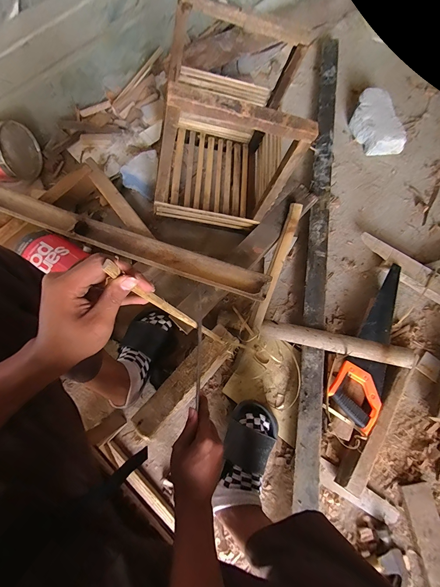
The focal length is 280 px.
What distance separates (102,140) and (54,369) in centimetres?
87.5

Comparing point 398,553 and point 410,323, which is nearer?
point 398,553

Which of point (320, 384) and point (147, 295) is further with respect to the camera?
point (320, 384)

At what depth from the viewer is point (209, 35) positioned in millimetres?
990

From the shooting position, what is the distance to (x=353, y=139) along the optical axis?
91.1cm

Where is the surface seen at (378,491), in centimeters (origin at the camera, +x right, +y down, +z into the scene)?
(38.6, 48.1, 67.0)

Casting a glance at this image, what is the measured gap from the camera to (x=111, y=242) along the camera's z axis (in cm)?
70.6

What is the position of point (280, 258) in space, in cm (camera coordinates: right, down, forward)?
(15.8, -9.1, 72.2)

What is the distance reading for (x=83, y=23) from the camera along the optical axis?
0.847m

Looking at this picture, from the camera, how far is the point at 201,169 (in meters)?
0.822

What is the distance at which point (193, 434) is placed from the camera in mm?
441

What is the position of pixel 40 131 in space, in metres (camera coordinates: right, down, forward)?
(-0.575, -0.519, 0.886)

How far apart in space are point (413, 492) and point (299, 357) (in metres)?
0.392

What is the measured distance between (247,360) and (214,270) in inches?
9.68

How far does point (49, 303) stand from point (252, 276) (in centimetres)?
46.7

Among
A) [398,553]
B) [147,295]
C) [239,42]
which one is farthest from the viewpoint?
[239,42]

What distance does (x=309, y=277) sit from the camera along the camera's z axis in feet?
2.439

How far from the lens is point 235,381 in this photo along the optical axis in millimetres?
712

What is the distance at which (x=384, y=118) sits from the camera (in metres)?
0.843

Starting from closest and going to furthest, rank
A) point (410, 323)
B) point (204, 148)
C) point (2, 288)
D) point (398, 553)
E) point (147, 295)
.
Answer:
point (147, 295), point (2, 288), point (398, 553), point (410, 323), point (204, 148)

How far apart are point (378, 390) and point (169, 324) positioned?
54.3 cm

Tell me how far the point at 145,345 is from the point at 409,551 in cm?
77.4

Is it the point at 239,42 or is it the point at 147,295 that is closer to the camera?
the point at 147,295
